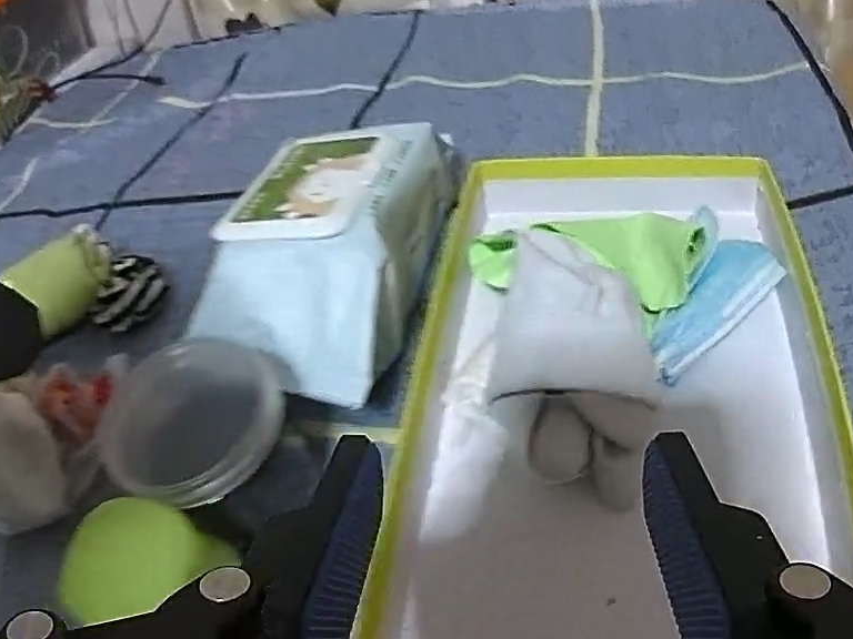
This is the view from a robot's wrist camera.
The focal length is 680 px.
If a hand at the photo's centre retreats from the white cloth seen at [574, 374], does it go left or right? Left
To set a sponge in the same half of the image as the part of the green cloth seen at [661, 254], should the robot put it in the left or right half? Right
Is the green cloth seen at [661, 254] most distant from the left or right edge of the photo? Left
